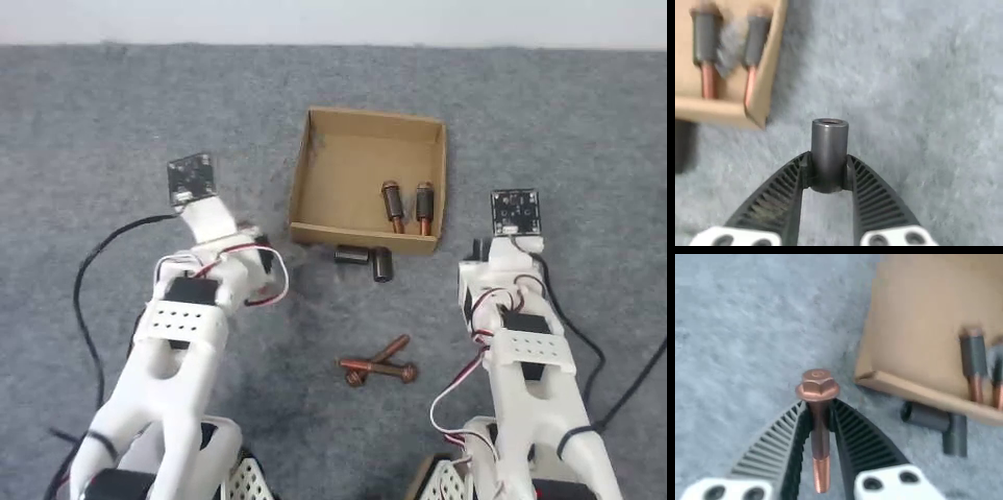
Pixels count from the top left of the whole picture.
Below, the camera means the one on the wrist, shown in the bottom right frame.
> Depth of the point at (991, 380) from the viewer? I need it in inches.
8.5
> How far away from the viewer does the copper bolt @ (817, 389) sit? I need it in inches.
4.6
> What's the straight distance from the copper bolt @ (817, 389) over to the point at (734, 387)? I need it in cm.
7.3
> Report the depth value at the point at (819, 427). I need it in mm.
127
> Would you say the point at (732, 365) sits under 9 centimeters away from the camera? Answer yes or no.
No.
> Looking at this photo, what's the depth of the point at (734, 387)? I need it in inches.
6.2
